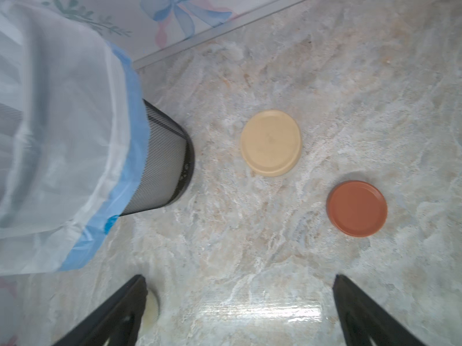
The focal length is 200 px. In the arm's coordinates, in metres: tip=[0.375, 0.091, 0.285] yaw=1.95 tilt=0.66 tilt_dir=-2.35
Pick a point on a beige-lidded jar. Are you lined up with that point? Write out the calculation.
Beige-lidded jar: at (271, 143)
Spot straight below the gripper: (288, 224)
Gap right in the picture ≈ -0.009 m
Gap up in the picture ≈ 0.109 m
Picture right, in the arm's axes = (cos(yaw), sin(yaw)) = (cos(1.95), sin(1.95)) = (-0.370, 0.929)
Picture up, in the arm's axes = (-sin(yaw), cos(yaw)) = (-0.929, -0.370)
Move = gap right × picture right + gap up × picture up = -0.009 × (-0.370, 0.929) + 0.109 × (-0.929, -0.370) = (-0.098, -0.049) m
Target = tip + move = (0.375, 0.091) + (-0.098, -0.049) = (0.277, 0.042) m
Length of the move = √((-0.098)² + (-0.049)²) = 0.110 m
Lined up (within 0.02 m)? 0.110 ≥ 0.02, so no
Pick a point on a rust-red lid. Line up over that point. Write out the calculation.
Rust-red lid: at (356, 208)
Spot straight below the gripper: (288, 224)
Gap right in the picture ≈ 0.107 m
Gap up in the picture ≈ 0.029 m
Picture right, in the arm's axes = (cos(yaw), sin(yaw)) = (cos(1.95), sin(1.95)) = (-0.370, 0.929)
Picture up, in the arm's axes = (-sin(yaw), cos(yaw)) = (-0.929, -0.370)
Move = gap right × picture right + gap up × picture up = 0.107 × (-0.370, 0.929) + 0.029 × (-0.929, -0.370) = (-0.067, 0.089) m
Target = tip + move = (0.375, 0.091) + (-0.067, 0.089) = (0.308, 0.180) m
Length of the move = √((-0.067)² + 0.089²) = 0.111 m
Lined up already (within 0.02 m)? 0.111 ≥ 0.02, so no
